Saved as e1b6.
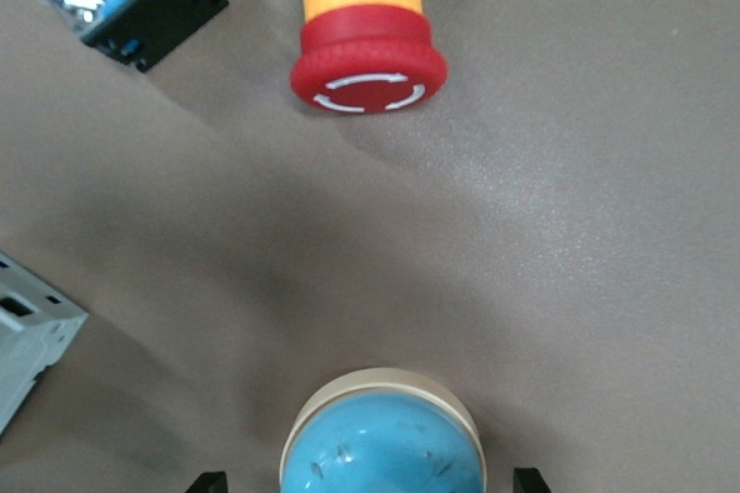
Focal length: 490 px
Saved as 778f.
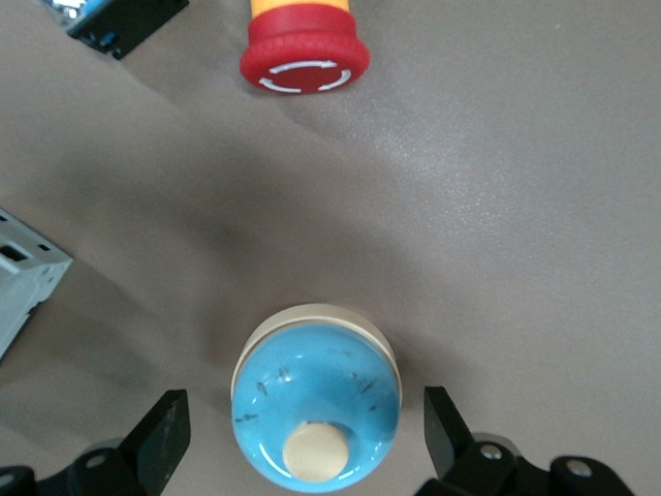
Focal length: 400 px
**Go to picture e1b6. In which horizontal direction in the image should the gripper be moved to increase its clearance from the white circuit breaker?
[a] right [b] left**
a

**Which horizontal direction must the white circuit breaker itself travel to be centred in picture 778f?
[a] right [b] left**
a

